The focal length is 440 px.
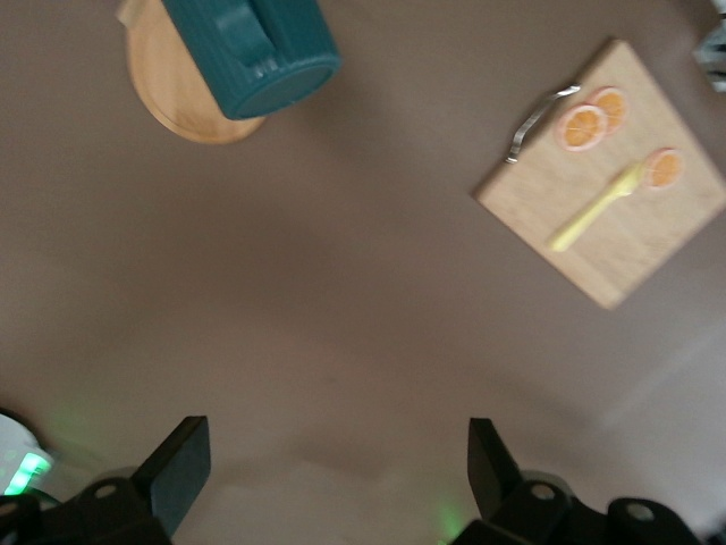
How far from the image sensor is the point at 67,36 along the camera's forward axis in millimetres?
407

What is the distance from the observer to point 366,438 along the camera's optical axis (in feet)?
2.54

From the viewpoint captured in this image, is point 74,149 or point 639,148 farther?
point 639,148

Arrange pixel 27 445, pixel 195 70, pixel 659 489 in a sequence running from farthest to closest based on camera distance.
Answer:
pixel 659 489
pixel 27 445
pixel 195 70

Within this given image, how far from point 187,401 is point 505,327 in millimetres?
502

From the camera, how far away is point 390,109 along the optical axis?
19.65 inches

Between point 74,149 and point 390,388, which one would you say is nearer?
point 74,149

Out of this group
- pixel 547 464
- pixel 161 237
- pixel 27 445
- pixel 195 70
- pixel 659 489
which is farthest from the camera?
pixel 659 489

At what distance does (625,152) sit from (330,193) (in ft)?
1.27

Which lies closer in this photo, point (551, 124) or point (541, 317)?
point (551, 124)

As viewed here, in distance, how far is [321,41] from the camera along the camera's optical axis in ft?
0.77

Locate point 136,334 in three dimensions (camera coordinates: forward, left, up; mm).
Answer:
(578, 304, -75)

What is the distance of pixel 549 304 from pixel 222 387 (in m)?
0.52

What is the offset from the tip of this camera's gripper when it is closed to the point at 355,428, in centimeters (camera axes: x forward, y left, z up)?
(59.0, 0.8, -19.7)

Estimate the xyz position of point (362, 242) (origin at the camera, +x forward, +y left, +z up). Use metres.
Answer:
(0.577, 0.005, 0.046)

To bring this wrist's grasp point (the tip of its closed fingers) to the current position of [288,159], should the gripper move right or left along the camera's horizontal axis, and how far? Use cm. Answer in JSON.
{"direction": "left", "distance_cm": 7.9}

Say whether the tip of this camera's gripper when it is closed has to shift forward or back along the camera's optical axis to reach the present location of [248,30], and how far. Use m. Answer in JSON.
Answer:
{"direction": "forward", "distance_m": 0.056}

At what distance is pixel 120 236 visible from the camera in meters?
0.51

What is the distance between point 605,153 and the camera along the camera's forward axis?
0.56 metres

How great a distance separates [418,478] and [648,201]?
0.64 metres

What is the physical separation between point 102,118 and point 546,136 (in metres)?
0.50

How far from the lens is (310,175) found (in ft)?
1.70

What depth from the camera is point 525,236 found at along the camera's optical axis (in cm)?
60.7

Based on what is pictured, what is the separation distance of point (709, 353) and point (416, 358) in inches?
24.03

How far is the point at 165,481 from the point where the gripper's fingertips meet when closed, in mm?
64

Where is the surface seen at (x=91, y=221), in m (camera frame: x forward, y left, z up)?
(0.494, 0.312, 0.063)

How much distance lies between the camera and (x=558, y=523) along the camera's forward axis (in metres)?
0.10
